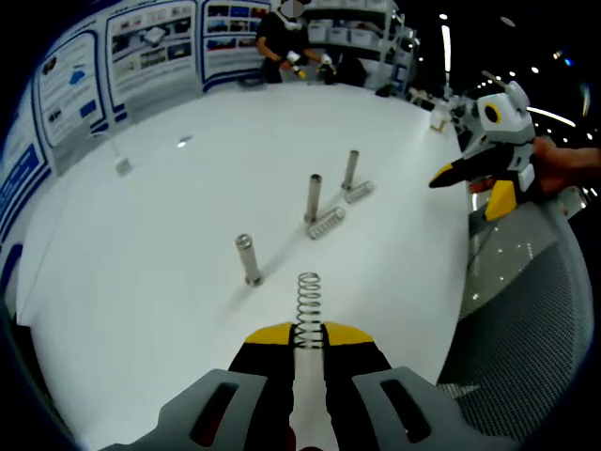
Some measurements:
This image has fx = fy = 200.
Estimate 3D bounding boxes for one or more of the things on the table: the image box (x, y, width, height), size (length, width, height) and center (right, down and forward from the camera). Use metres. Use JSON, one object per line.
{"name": "metal pin", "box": [235, 234, 28, 53], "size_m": [0.013, 0.010, 0.059], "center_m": [-0.040, 0.032, 0.153]}

